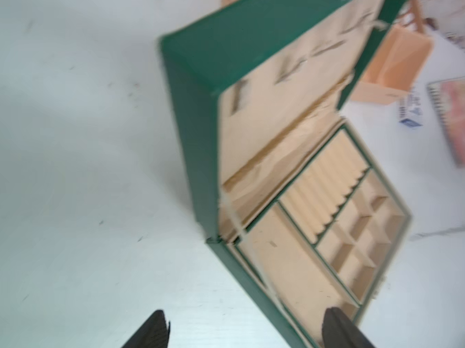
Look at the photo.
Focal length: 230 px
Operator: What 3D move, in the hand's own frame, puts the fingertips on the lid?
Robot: Right by 0.8 centimetres; up by 7.6 centimetres; forward by 8.3 centimetres.
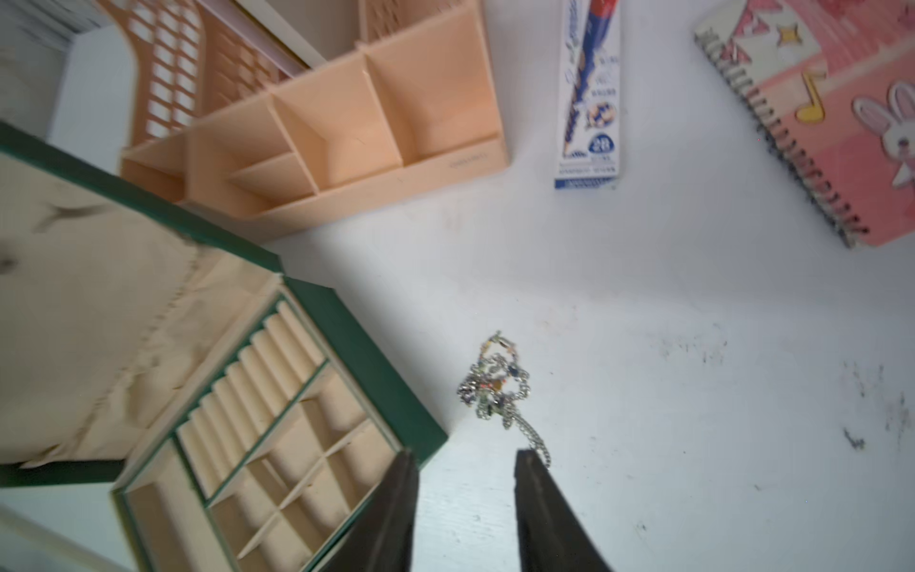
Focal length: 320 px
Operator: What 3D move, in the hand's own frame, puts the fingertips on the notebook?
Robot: Right by 24.6 centimetres; up by 11.9 centimetres; forward by 20.5 centimetres.
